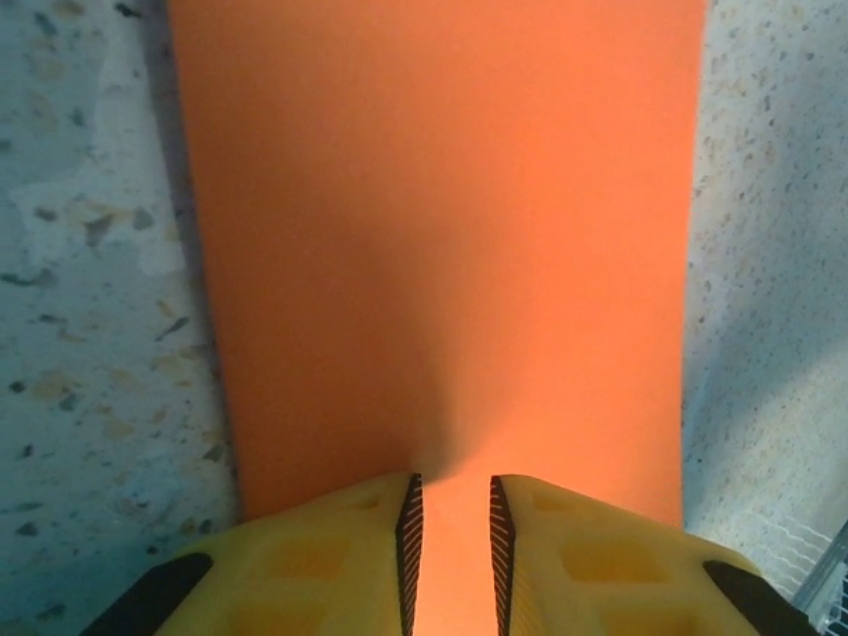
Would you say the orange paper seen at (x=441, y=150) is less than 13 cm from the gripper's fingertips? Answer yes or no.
Yes.
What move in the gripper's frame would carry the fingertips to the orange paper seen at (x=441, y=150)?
Left by 0.3 cm; up by 5.5 cm; forward by 1.5 cm.
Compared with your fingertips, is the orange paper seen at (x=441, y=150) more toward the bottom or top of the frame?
Top.
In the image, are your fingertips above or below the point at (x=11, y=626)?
Above.
